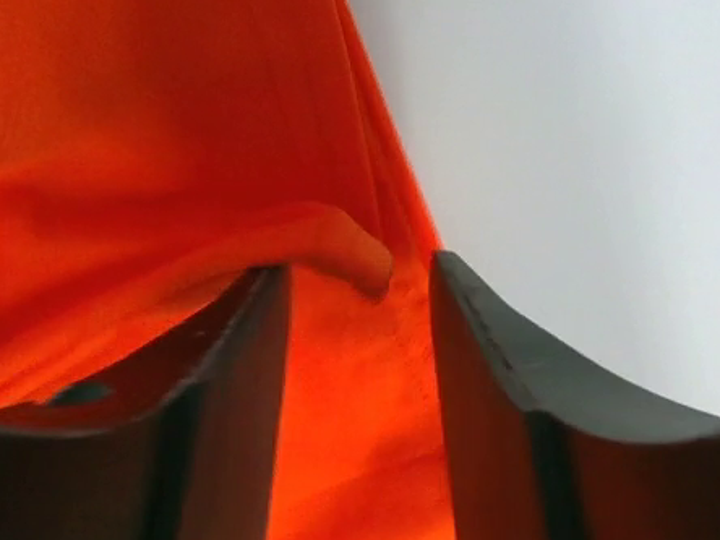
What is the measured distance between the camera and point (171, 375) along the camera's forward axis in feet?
0.27

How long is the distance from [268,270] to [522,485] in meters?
0.08

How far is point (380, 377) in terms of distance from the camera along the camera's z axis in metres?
0.19

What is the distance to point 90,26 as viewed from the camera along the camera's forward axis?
14.1 cm

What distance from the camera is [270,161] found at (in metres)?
0.16

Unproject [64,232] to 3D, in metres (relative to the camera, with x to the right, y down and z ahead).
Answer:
(-0.073, -0.010, 0.158)

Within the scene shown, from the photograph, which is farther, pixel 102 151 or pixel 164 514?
pixel 102 151

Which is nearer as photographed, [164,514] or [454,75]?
[164,514]

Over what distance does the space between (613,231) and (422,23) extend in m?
0.09

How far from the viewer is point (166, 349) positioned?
0.312 feet

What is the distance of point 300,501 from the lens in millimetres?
214

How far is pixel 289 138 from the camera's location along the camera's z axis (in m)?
0.16

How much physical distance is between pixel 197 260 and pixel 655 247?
146 mm

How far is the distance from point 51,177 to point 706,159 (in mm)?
188

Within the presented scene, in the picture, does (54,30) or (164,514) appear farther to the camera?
(54,30)

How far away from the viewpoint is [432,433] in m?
0.21

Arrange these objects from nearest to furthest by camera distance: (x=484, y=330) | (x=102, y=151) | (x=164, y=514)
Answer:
(x=164, y=514) < (x=484, y=330) < (x=102, y=151)

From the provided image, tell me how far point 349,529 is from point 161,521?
0.519 feet

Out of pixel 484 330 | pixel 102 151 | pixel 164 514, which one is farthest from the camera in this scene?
pixel 102 151

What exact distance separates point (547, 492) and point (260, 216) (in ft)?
0.37

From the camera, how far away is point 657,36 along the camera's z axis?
0.592ft

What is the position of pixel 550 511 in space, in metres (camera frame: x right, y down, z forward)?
(0.019, 0.024, 0.064)

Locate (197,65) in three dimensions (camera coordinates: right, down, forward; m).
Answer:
(-0.038, -0.049, 0.150)
